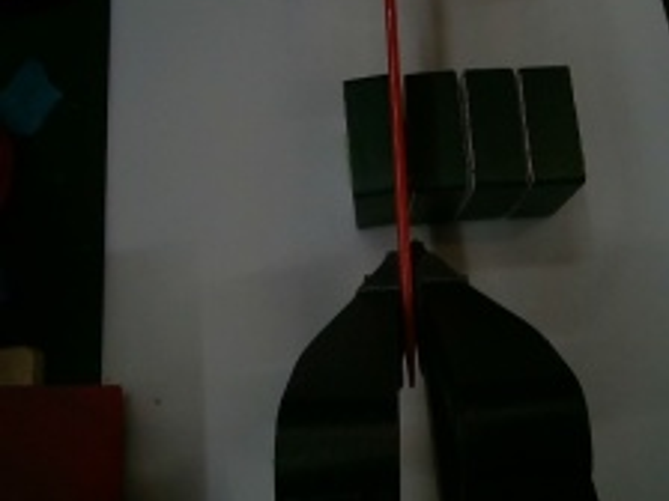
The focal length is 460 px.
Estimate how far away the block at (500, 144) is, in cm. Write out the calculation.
True size ≈ 1.8 cm
Edges: (471, 144), (525, 145)
Size in pixels = √((525 − 471)² + (145 − 144)²) = 54 px
Distance from the camera = focal length × true size / size in pixels = 460 × 1.8 / 54 = 15.3 cm
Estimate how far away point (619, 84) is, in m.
0.197
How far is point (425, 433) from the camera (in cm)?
16.4
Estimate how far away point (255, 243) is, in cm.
18.2
